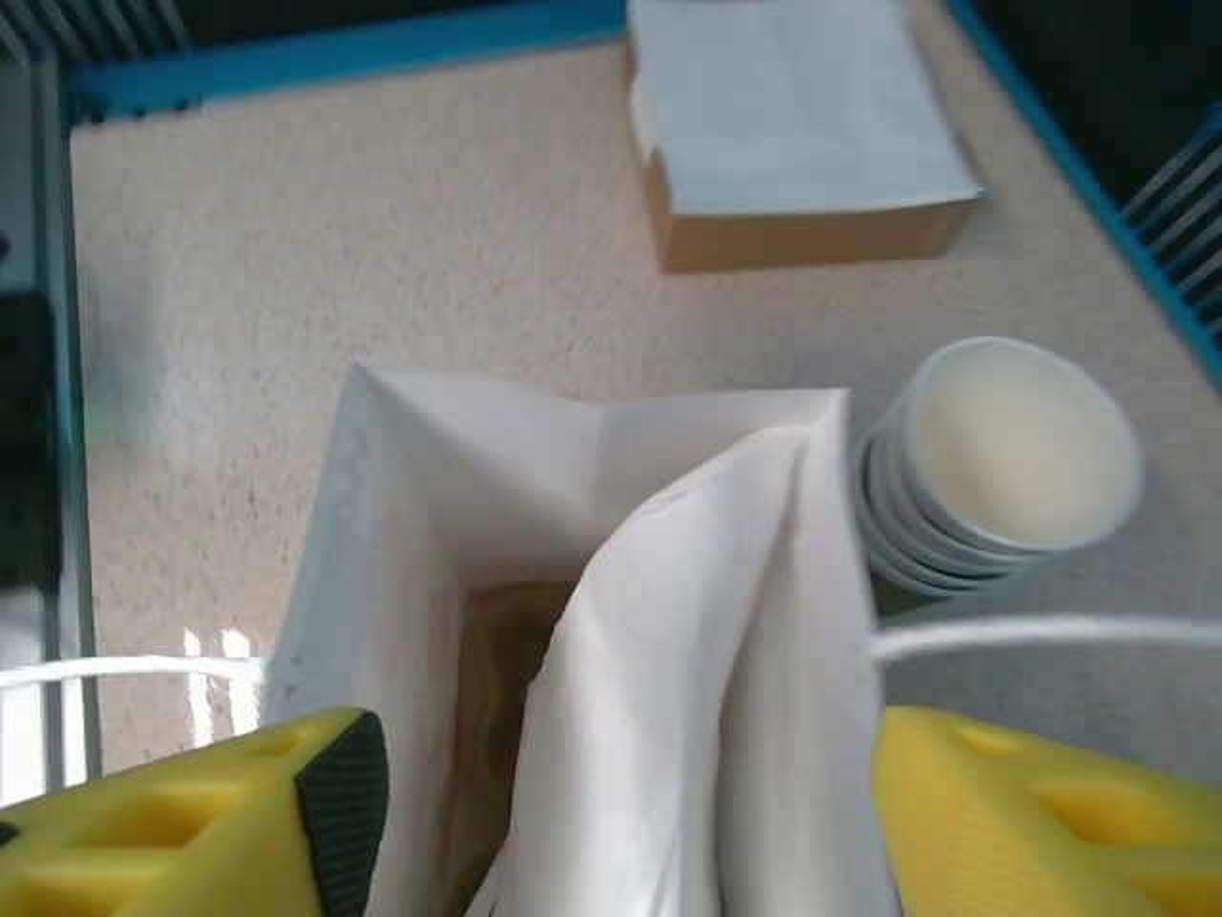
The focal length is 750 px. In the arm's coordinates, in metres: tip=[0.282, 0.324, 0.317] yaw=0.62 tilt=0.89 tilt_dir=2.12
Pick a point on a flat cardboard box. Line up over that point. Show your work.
Flat cardboard box: at (802, 211)
Spot straight below the gripper: (569, 791)
Gap right in the picture ≈ 0.138 m
Gap up in the picture ≈ 0.327 m
Picture right, in the arm's axes = (cos(yaw), sin(yaw)) = (cos(0.62), sin(0.62)) = (0.814, 0.581)
Picture up, in the arm's axes = (-sin(yaw), cos(yaw)) = (-0.581, 0.814)
Move = gap right × picture right + gap up × picture up = 0.138 × (0.814, 0.581) + 0.327 × (-0.581, 0.814) = (-0.078, 0.346) m
Goal = tip + move = (0.282, 0.324) + (-0.078, 0.346) = (0.204, 0.670) m
Length of the move = √((-0.078)² + 0.346²) = 0.355 m
Lined up before moving (within 0.02 m)? 0.355 ≥ 0.02, so no
